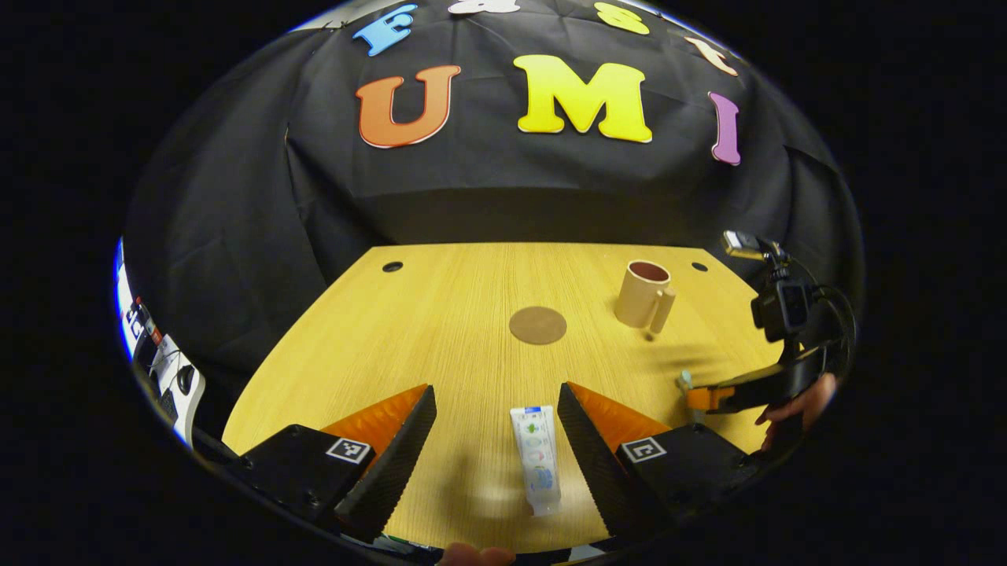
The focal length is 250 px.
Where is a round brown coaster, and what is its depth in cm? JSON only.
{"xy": [536, 323], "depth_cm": 36.2}
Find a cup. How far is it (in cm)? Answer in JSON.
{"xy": [645, 301], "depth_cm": 31.7}
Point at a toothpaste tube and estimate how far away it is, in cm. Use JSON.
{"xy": [529, 417], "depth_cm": 22.8}
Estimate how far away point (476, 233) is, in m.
0.64
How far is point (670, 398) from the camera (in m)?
0.23
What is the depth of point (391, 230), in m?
0.64
